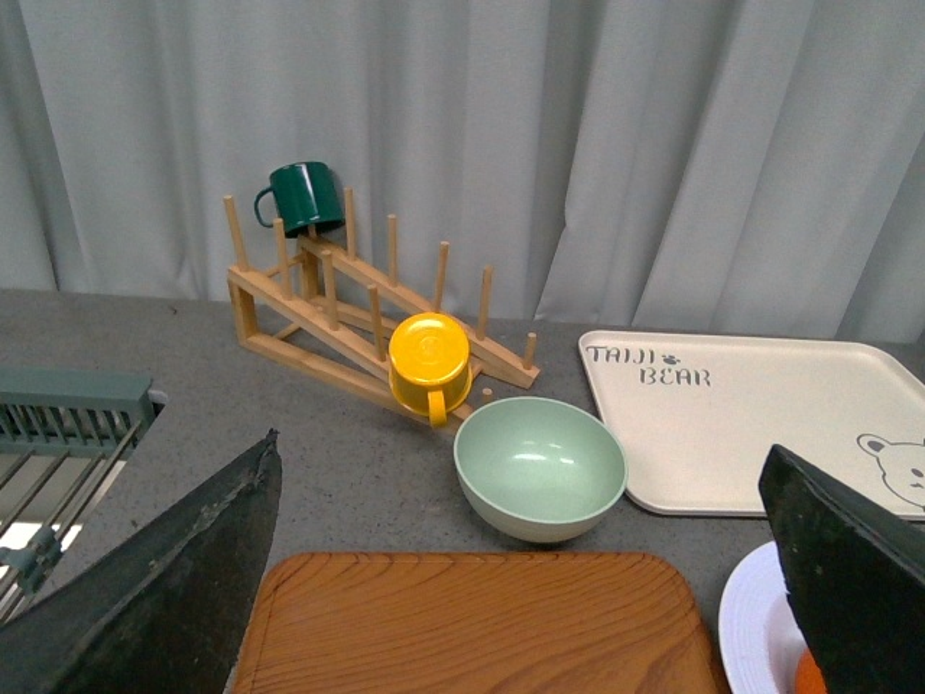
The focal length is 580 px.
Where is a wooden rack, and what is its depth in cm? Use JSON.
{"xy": [312, 310], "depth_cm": 57.9}
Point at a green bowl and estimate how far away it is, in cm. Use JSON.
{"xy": [541, 469], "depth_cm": 50.2}
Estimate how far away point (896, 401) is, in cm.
64.7
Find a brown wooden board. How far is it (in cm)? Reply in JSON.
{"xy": [341, 622], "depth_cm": 37.3}
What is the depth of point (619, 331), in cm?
70.7
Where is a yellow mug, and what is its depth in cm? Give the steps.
Pixel: (428, 347)
Edges: (430, 313), (430, 424)
Apparent size = 424 - 313 = 111 px
Real size ≈ 9.4 cm
Depth = focal length * real size / apparent size = 580 * 9.4 / 111 = 49.1 cm
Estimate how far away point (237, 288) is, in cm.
59.7
